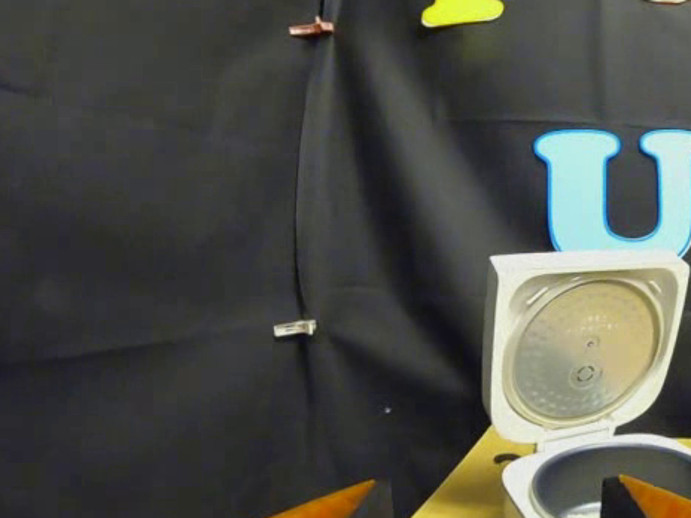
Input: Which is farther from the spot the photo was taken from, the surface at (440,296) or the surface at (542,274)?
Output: the surface at (440,296)
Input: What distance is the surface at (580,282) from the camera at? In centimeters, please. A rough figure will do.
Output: 43 centimetres
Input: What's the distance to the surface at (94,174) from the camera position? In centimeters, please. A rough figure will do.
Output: 67 centimetres
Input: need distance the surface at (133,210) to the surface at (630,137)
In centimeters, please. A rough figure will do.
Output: 88 centimetres
